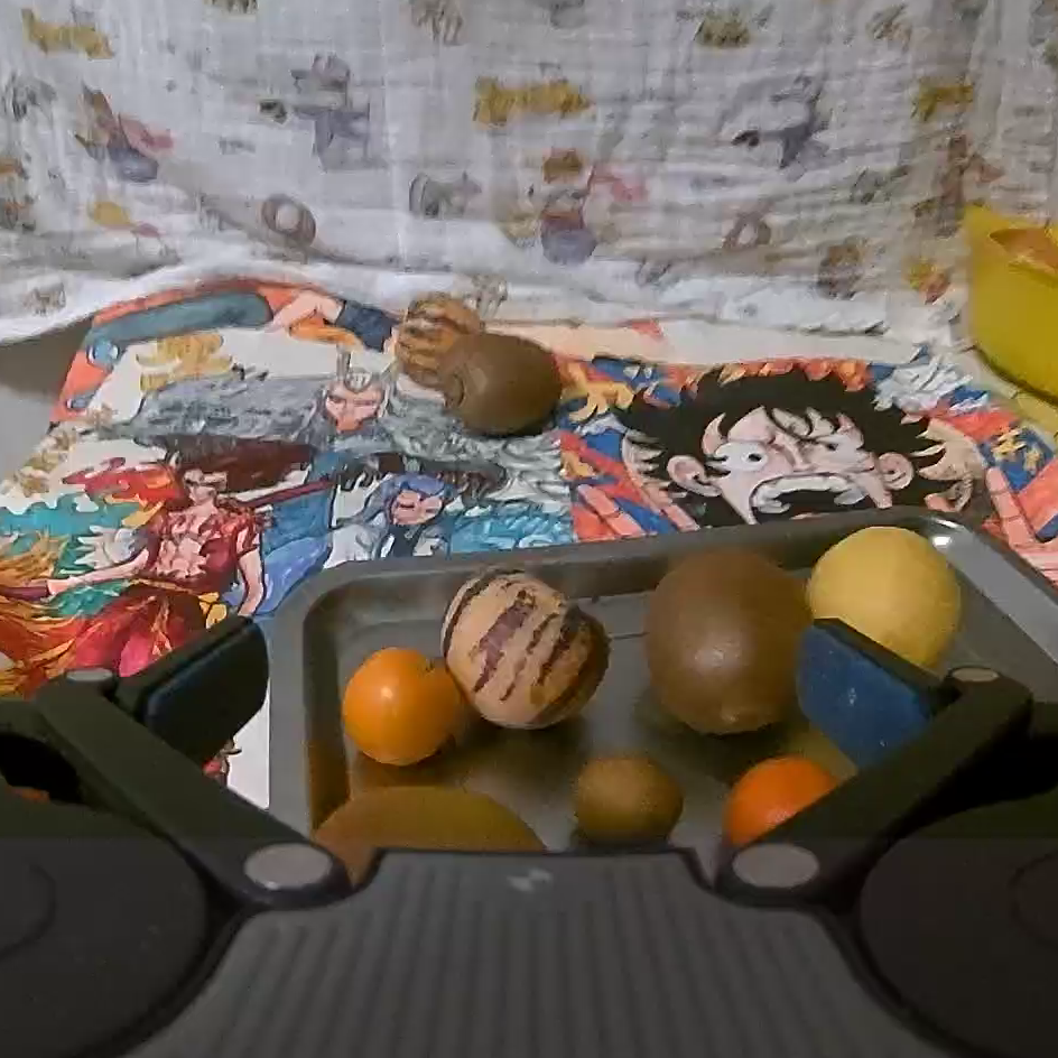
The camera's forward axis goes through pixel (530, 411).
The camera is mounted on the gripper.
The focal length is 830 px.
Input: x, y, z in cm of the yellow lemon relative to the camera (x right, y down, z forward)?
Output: (11.4, 5.6, 24.6)
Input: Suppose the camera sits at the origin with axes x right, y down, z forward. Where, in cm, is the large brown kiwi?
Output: (5.7, 6.4, 23.4)
